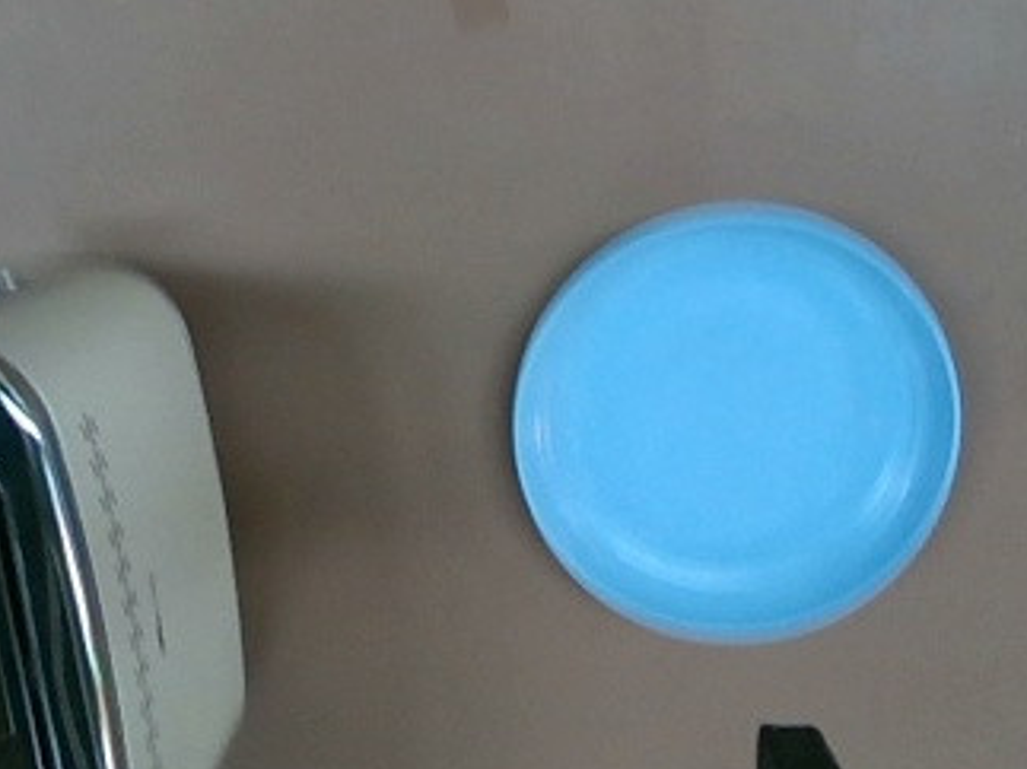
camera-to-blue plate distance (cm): 56.7
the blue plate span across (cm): 19.8
